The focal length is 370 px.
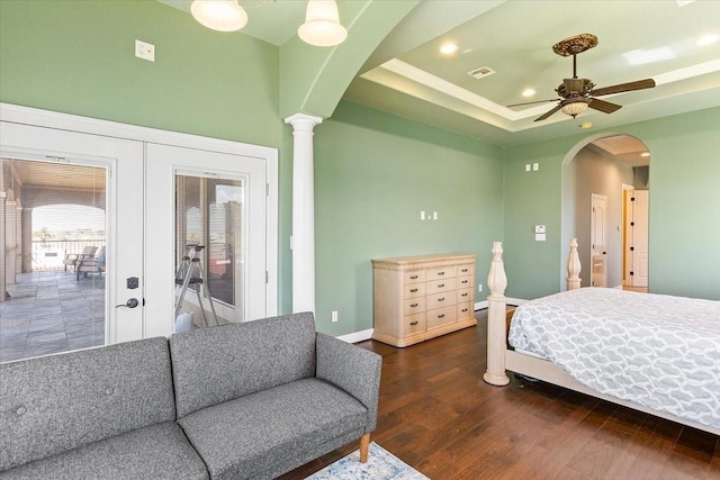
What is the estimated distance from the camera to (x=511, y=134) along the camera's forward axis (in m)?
5.88

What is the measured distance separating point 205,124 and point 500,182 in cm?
531

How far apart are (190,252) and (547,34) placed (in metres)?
3.51

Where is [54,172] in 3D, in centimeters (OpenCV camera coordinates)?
(-193, -43, 237)

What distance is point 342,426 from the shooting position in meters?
1.98

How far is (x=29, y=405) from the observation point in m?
1.59

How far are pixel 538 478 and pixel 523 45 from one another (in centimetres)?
344

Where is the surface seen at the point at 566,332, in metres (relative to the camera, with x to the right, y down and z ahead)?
(1.60, 0.71, 2.90)

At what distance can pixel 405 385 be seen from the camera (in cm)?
333

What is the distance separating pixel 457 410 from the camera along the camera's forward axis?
9.35ft

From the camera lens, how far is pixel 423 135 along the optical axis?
5289mm

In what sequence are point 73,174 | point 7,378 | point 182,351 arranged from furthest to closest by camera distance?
point 73,174 → point 182,351 → point 7,378

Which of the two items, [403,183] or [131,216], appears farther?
[403,183]

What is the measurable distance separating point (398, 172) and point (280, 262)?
7.53 ft

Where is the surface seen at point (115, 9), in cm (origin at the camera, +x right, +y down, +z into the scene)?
(-164, -155, 252)

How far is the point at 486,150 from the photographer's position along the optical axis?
20.9ft

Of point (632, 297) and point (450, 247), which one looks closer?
point (632, 297)

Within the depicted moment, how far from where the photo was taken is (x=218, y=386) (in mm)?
2104

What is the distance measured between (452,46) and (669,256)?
4007 millimetres

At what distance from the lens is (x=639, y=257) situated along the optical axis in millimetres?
8750

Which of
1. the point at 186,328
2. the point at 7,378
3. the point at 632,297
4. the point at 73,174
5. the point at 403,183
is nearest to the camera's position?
the point at 7,378

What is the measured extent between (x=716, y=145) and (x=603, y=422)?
400 cm

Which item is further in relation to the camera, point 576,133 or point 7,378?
point 576,133
